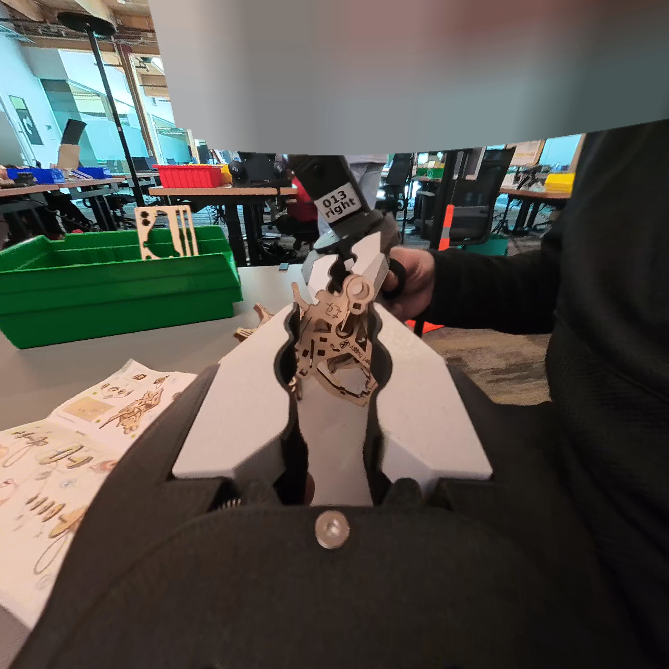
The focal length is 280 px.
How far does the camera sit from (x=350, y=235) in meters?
0.251

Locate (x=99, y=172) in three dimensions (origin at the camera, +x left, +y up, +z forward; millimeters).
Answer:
(2521, 1740, 3011)

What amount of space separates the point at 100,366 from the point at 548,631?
420 millimetres

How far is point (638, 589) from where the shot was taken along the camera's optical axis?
123 millimetres

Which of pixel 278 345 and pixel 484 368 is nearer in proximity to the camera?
pixel 278 345

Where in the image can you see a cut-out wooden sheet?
[166,231]

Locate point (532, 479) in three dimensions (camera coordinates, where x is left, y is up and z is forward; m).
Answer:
(-0.043, -0.031, 0.060)

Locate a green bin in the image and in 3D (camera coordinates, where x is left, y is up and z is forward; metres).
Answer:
(108, 286), at (0.279, 0.060, 0.347)

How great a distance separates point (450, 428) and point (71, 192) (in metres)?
3.479

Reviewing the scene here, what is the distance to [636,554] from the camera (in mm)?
123

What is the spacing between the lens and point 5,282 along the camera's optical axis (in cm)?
31.0

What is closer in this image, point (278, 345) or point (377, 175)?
point (278, 345)

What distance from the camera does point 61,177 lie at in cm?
242.2

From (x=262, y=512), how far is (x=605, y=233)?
247 millimetres

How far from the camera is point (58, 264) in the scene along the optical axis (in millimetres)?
477

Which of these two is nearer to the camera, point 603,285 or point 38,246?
point 603,285

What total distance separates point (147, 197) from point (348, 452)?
19.610 feet

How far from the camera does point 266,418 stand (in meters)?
0.074

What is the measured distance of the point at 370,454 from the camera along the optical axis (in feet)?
0.736
